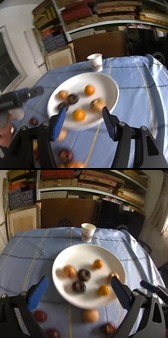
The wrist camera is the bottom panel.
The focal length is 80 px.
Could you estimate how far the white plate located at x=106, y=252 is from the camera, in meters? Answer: The white plate located at x=106, y=252 sits about 0.336 m away.
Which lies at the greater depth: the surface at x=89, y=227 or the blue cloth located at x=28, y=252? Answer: The surface at x=89, y=227, it's more distant.
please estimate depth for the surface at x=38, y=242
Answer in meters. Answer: Estimated at 0.367 m.
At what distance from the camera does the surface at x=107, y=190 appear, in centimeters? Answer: The depth is 86.8 cm.
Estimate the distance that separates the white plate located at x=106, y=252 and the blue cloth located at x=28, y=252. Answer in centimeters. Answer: Around 35.2 cm, point to point.
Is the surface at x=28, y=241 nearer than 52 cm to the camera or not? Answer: Yes
